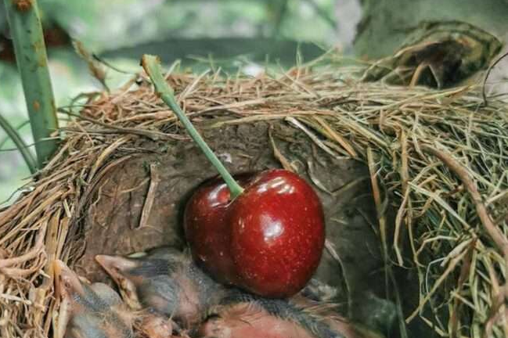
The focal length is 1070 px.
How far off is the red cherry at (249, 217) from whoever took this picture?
20.8 cm.

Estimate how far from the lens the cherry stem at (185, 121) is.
20.0 cm.

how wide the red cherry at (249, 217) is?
2.6 cm.

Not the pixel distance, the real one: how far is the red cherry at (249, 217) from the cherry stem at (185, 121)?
2.3 cm.

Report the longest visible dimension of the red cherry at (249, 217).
5.5 cm.

